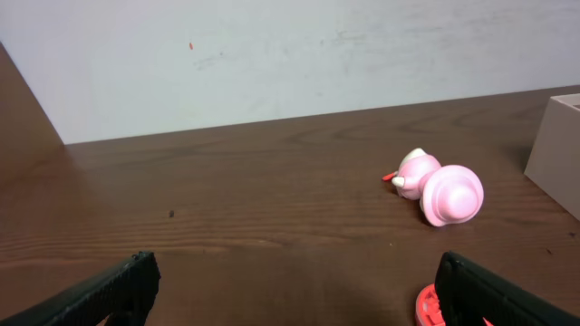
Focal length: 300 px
If I widen the canvas only on the side where the pink toy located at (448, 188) lies relative to the gripper, do I extend the left or right edge? -> Right
Shifting the gripper to the camera's left: is that moving closer to the pink toy? -> No
